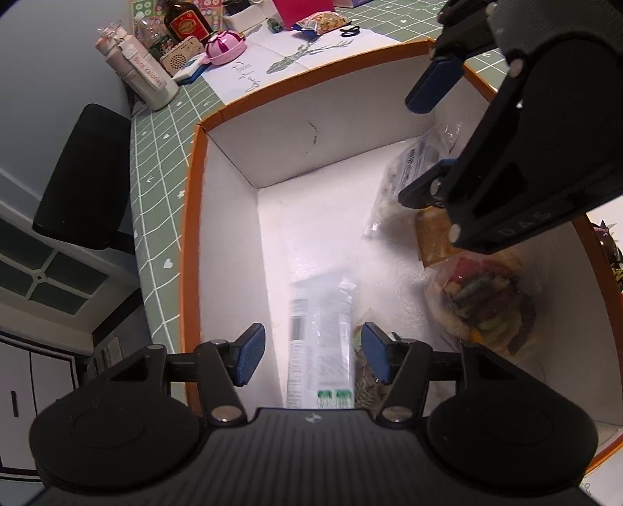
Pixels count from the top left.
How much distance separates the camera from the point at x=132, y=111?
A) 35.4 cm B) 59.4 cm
B
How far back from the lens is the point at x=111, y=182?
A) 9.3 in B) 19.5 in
B
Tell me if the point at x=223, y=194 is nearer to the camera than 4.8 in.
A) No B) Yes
A
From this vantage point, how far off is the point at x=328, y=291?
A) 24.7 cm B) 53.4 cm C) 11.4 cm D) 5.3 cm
A
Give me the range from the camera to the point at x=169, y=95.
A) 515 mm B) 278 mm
A
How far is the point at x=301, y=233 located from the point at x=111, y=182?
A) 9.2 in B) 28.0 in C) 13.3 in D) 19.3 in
D
